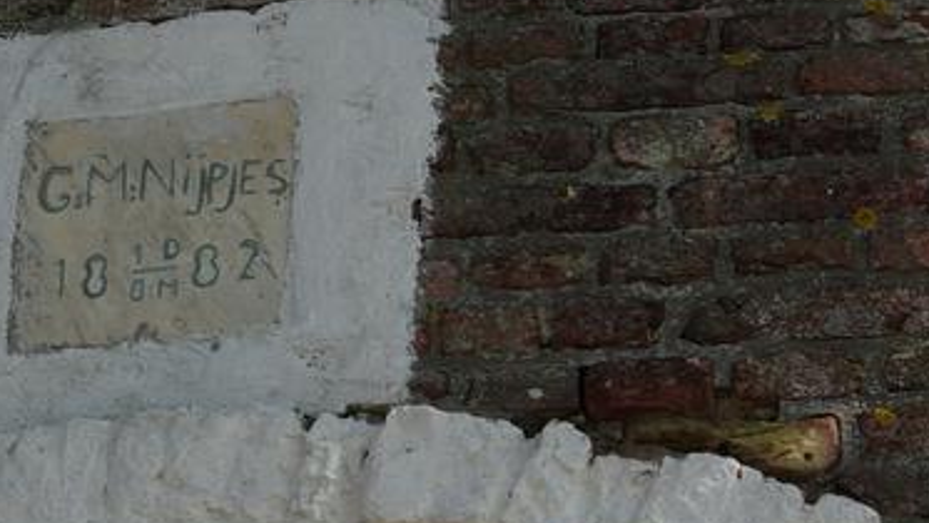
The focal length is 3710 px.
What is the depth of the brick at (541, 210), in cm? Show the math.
Endpoints: (432, 213), (657, 205)
Physical span ~ 19.0 cm
Span in pixels = sqrt((657 - 432)**2 + (213 - 205)**2) = 225 px
Distance from the camera = focal length * physical span / span in pixels = 3710 * 19.0 / 225 = 313.3 cm
